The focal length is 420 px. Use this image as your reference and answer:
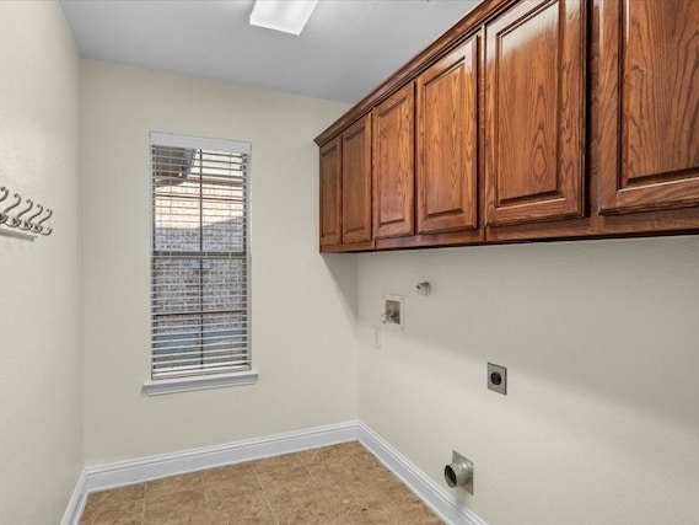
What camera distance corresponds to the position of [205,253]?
2794mm

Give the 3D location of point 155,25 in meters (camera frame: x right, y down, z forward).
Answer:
(-0.97, -1.19, 2.14)

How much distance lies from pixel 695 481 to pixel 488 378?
2.72 ft

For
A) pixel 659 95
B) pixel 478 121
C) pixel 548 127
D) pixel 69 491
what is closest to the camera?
pixel 659 95

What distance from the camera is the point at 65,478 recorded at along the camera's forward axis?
2.04 metres

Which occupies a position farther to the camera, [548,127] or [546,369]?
[546,369]

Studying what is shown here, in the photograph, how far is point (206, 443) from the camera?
278cm

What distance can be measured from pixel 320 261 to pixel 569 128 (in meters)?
2.14

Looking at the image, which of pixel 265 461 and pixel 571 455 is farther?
pixel 265 461

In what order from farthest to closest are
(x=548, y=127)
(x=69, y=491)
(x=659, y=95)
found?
(x=69, y=491) > (x=548, y=127) > (x=659, y=95)

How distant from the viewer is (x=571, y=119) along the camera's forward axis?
1.12 m

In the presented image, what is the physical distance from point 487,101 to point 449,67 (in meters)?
0.29

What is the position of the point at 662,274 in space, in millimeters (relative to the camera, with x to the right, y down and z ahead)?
(931, 36, 1232)

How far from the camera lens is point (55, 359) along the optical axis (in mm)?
1872

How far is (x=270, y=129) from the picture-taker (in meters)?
2.92

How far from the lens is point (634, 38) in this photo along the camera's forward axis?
967mm

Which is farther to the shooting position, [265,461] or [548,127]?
[265,461]

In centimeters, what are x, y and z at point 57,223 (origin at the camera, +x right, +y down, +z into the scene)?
(-131, -18, 193)

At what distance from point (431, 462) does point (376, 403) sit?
0.69 meters

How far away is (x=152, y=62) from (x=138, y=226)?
975 millimetres

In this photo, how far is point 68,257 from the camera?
214 centimetres

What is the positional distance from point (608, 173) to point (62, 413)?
92.6 inches

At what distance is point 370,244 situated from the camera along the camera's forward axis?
2283mm
